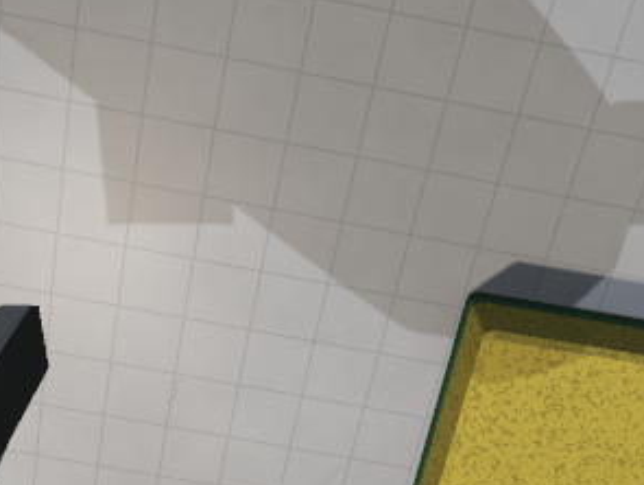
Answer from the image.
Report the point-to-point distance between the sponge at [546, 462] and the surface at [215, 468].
~4.6 inches
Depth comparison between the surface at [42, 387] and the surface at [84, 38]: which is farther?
The surface at [42, 387]
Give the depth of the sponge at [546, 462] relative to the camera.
~9.1 inches
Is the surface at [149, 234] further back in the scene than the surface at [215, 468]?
Nope
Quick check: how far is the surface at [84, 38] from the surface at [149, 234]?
~2.6 inches
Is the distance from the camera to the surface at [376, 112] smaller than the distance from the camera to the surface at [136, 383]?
Yep
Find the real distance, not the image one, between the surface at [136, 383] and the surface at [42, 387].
~1.3 inches
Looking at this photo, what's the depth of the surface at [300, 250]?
~9.0 inches
